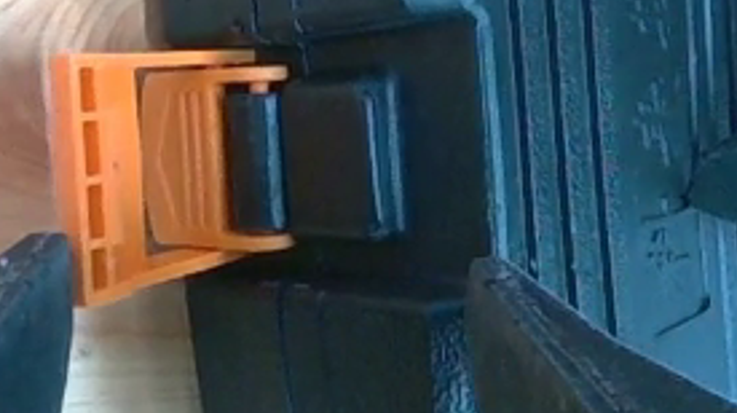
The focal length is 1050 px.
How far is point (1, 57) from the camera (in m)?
0.17
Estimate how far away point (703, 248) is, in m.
0.20
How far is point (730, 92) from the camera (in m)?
0.21
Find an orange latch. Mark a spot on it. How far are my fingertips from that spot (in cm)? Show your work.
Where the fingertips would meet: pixel (271, 274), depth ≈ 14.9 cm
Orange latch: pixel (138, 119), depth ≈ 16.2 cm
Forward = object depth - fingertip depth = 16.2 - 14.9 = 1.3 cm
Right of the fingertips ≈ -2.1 cm
Down from the fingertips ≈ -2.2 cm
Straight-line distance = sqrt(forward^2 + right^2 + down^2) = sqrt(1.3^2 + (-2.1)^2 + (-2.2)^2) = 3.3 cm
